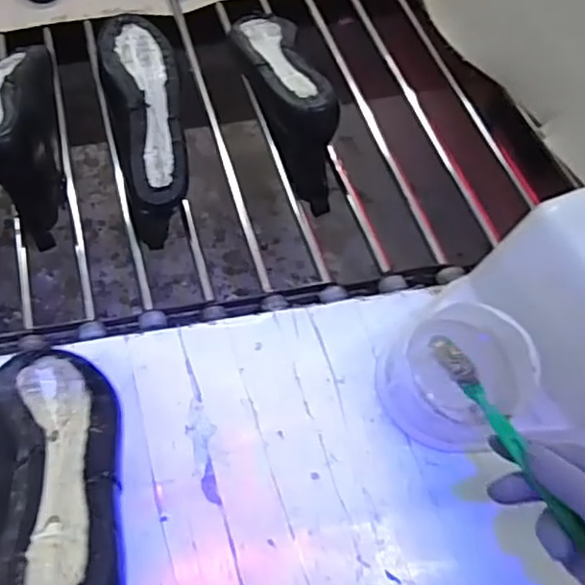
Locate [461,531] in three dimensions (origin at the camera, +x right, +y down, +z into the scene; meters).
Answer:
(0.109, 0.166, 0.527)

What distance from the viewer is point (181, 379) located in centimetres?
52.5

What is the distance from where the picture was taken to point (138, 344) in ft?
1.74

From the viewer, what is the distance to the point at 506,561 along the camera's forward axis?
0.52m

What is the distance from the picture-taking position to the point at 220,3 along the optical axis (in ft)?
2.51

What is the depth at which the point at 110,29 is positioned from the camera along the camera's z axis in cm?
61.0

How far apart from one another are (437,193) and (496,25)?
18.4 cm

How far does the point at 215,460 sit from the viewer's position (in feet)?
1.66

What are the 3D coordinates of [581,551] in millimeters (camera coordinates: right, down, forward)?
(155, 143, 444)

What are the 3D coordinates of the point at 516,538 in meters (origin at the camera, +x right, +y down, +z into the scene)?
(0.143, 0.165, 0.524)

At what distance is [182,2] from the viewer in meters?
0.76

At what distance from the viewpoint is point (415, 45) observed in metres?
0.78

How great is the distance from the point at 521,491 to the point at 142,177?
1.274 feet

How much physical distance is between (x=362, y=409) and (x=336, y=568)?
11.6 cm

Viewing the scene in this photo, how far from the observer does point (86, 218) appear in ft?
2.54

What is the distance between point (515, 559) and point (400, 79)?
0.49 meters

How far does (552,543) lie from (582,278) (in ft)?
0.53

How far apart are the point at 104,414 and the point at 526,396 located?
0.32 m
